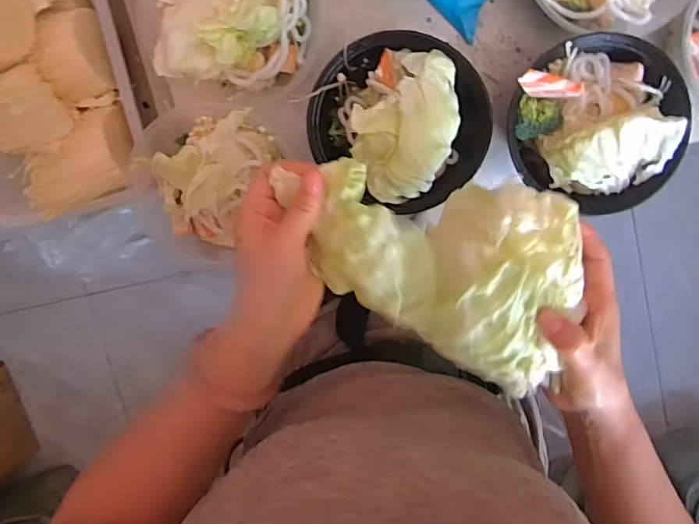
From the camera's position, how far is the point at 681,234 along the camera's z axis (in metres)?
1.393

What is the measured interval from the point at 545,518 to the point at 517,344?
0.107m

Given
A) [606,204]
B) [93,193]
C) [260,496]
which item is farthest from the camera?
[93,193]

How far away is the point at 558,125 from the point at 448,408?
28.4 cm

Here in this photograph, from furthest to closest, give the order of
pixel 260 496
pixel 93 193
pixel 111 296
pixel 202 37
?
1. pixel 111 296
2. pixel 93 193
3. pixel 202 37
4. pixel 260 496

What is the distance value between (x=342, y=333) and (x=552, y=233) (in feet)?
0.739

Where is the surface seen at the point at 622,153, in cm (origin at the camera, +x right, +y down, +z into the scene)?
(25.0, -10.1, 44.0)

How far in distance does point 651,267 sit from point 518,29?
1.228m

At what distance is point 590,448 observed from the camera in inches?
15.62

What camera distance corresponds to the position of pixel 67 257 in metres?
1.406

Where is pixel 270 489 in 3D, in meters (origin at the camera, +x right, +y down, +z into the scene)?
(-0.042, 0.121, 0.288)

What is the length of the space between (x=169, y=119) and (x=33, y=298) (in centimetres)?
132.7

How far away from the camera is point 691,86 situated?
0.453 m

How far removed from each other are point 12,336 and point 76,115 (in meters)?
1.349

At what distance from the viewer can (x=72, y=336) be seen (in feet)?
5.320

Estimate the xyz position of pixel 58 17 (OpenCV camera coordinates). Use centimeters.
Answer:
(-30.8, -26.1, 52.1)

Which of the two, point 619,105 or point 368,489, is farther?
point 619,105

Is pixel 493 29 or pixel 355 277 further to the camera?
pixel 493 29

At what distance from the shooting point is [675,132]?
0.430 metres

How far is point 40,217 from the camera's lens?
1.917 feet

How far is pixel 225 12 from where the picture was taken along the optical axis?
422 millimetres

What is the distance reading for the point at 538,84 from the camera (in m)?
0.430

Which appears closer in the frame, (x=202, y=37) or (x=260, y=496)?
(x=260, y=496)
